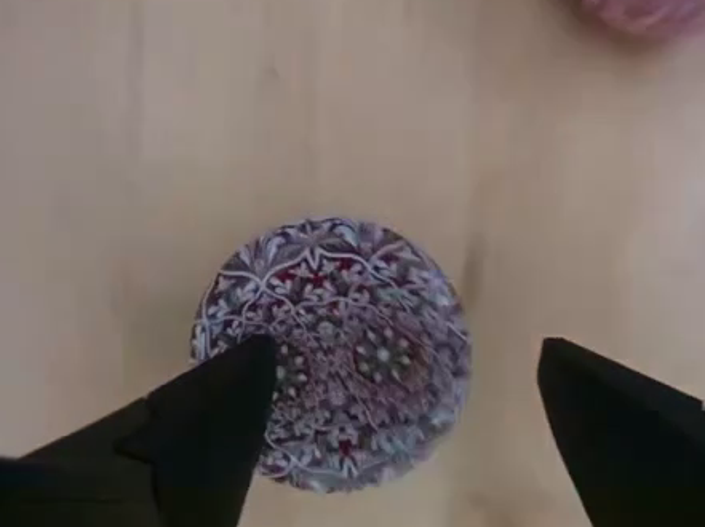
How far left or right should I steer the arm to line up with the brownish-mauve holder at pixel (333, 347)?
left 1.5 cm

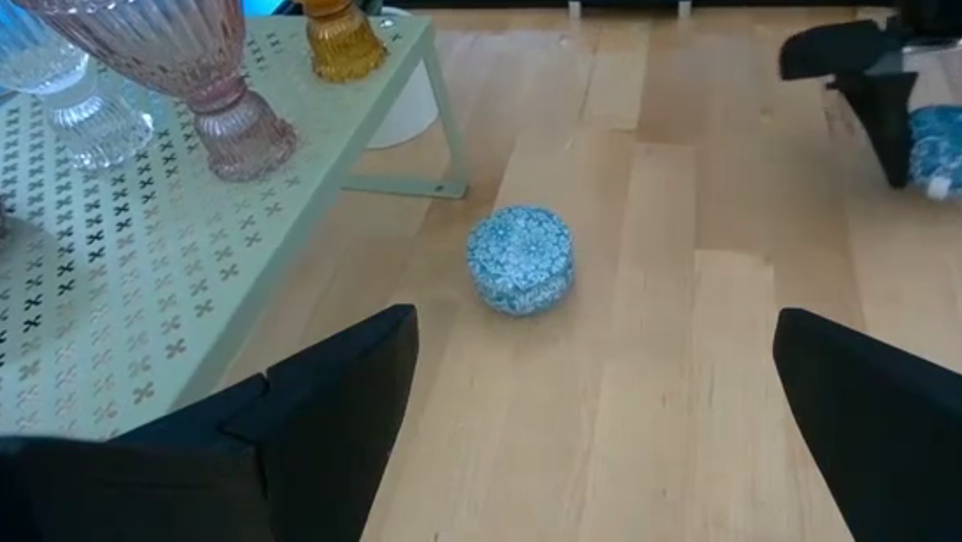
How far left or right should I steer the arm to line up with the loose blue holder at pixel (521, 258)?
left 2.2 cm

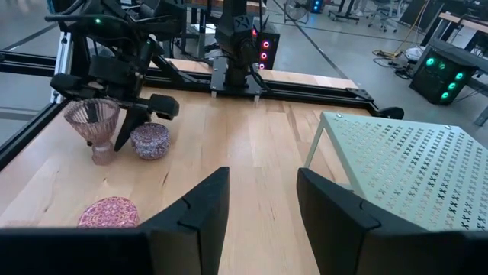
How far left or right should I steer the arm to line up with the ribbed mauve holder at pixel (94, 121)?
left 23.9 cm

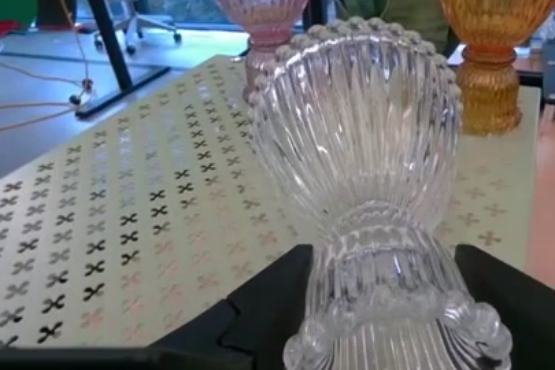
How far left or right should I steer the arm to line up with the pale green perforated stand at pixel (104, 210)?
left 10.3 cm

